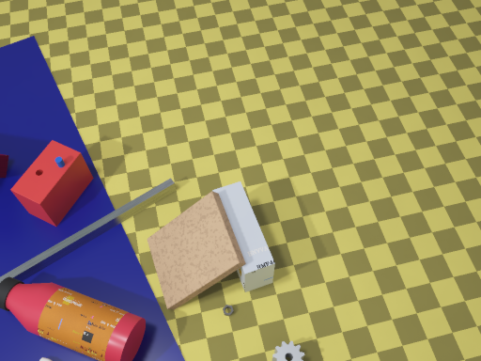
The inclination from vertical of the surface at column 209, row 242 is 54°.
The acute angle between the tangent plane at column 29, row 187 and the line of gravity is 90°.
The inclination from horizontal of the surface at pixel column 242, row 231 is 0°.
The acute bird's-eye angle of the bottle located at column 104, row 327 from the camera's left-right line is 21°.
